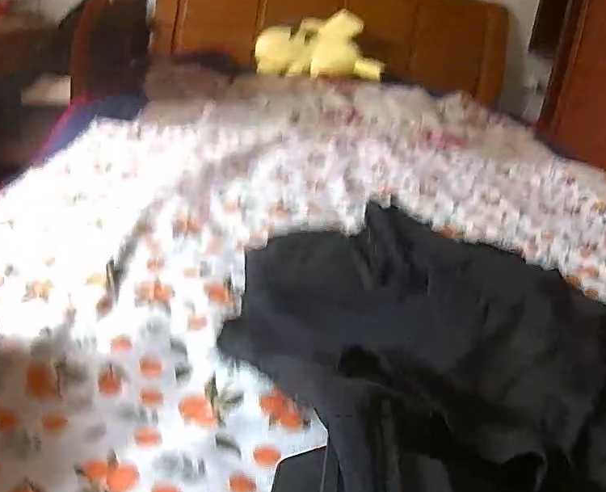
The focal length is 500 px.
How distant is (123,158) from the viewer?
0.954 metres

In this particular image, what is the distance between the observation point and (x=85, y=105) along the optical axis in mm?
1199

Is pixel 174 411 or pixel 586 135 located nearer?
pixel 174 411

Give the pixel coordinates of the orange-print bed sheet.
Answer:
[107,418]

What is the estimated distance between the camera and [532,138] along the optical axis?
5.219 ft

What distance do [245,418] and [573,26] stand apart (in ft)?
6.232

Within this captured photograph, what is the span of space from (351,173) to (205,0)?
129.4 centimetres

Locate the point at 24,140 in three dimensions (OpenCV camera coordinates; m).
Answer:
(-0.775, -0.302, 1.204)

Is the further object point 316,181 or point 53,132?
point 53,132

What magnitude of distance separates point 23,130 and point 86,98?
24.3 centimetres

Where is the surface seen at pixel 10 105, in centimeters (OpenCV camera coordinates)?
(-99.2, -48.6, 141.7)

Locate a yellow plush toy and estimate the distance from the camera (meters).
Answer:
(317, 47), 1.759 meters

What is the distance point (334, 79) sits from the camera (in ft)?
5.677

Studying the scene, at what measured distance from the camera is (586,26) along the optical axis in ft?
5.024

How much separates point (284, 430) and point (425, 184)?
0.722 metres

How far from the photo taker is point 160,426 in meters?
0.351

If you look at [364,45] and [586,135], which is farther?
[364,45]

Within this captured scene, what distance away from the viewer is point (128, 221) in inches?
25.01

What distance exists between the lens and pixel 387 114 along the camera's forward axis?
1584 millimetres

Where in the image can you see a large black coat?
[528, 362]
